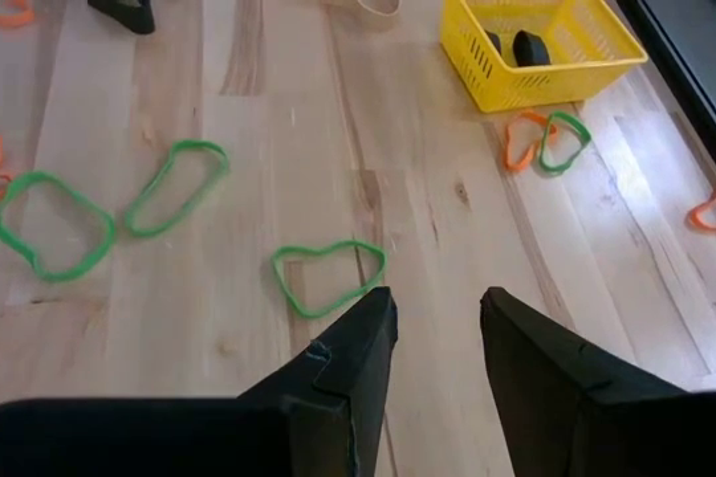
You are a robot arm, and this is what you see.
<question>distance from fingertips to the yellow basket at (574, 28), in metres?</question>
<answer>approx 0.395 metres</answer>
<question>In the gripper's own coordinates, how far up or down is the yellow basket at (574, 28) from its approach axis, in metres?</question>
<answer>up: 0.096 metres</answer>
